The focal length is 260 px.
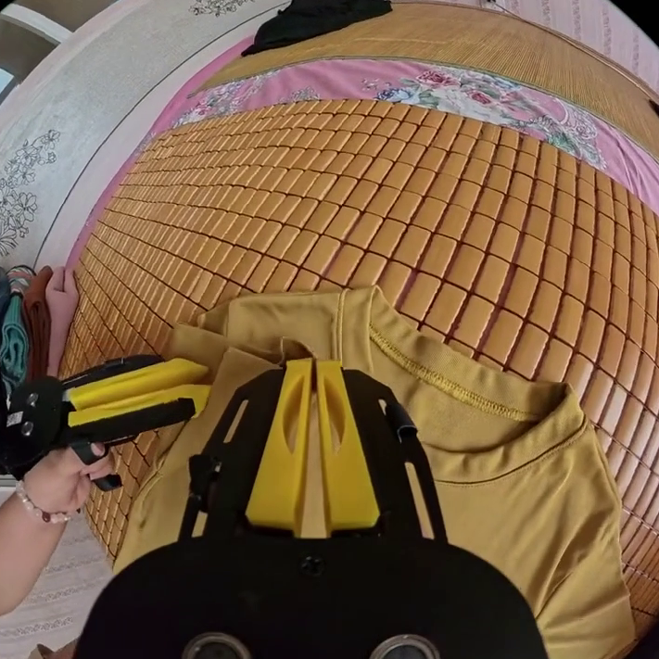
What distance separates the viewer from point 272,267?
0.234 meters

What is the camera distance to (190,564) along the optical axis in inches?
1.34

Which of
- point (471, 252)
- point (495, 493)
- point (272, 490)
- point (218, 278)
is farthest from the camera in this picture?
point (218, 278)

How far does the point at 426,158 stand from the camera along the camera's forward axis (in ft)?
0.734

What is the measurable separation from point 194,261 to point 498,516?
1.235 ft

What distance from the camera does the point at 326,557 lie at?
0.040 m

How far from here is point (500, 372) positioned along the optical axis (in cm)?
15.2

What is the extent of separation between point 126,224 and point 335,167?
42.9 cm

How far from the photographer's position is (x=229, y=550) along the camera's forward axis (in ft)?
0.127

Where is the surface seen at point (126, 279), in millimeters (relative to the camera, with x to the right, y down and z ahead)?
(-321, -90, 335)

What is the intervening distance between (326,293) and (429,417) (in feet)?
0.385

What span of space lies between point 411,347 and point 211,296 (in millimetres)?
198

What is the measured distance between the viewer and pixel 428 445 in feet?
0.514

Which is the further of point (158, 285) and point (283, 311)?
point (158, 285)

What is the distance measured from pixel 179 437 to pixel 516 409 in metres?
0.289

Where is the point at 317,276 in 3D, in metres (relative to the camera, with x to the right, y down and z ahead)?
(-0.010, -0.045, 0.217)

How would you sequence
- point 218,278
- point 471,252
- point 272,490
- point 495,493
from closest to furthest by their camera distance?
point 272,490, point 495,493, point 471,252, point 218,278

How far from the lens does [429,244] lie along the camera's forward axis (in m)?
0.197

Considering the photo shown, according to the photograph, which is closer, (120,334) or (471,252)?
(471,252)

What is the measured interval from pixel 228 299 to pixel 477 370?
0.221m

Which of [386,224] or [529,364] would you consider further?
[386,224]

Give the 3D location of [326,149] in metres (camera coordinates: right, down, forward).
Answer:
(0.000, -0.210, 0.266)

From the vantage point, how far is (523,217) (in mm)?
178
